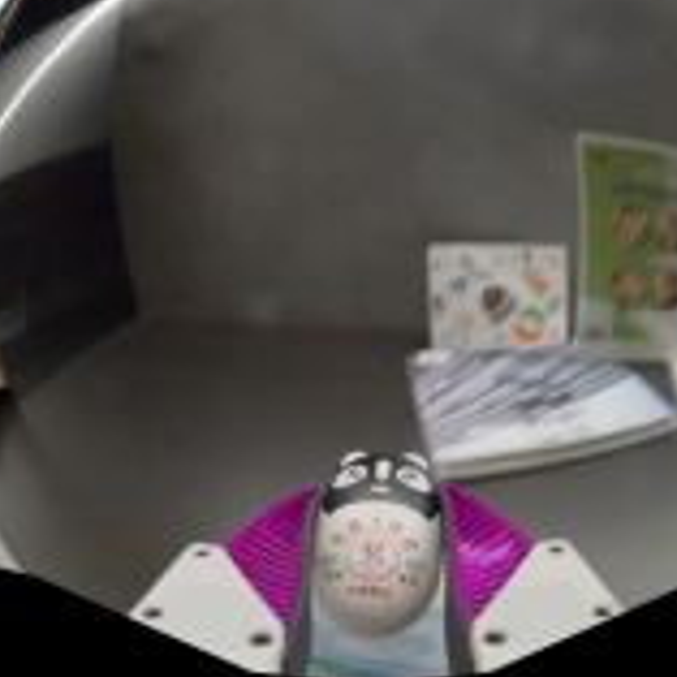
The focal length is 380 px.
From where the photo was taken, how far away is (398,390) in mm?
464

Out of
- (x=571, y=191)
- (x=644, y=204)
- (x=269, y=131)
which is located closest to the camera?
(x=644, y=204)

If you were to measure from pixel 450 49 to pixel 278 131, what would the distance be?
1.013 ft

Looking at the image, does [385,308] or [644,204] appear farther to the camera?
[385,308]

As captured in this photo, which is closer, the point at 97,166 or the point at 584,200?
the point at 584,200

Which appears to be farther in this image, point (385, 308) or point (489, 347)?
point (385, 308)

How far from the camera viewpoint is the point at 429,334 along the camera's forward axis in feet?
1.961

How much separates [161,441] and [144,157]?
61.2 centimetres

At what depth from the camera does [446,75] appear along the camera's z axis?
434 millimetres

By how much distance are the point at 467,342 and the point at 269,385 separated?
287mm

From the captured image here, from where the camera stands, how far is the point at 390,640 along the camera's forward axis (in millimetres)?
181

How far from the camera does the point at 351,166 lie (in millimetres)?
544

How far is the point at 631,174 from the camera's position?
33.6cm

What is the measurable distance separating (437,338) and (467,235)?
16.3 centimetres

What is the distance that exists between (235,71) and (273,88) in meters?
0.100

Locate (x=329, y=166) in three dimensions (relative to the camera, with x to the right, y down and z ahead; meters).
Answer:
(-0.018, -0.273, 0.554)

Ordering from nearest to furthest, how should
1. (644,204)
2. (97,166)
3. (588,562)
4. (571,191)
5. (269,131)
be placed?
(588,562) → (644,204) → (571,191) → (269,131) → (97,166)

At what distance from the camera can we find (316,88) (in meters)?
0.506

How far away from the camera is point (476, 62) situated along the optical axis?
0.409 m

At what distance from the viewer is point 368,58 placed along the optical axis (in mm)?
458

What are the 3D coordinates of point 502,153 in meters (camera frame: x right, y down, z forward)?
(0.229, -0.269, 0.457)

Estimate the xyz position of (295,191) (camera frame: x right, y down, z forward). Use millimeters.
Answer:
(-75, -242, 591)

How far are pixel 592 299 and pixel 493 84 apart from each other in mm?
341
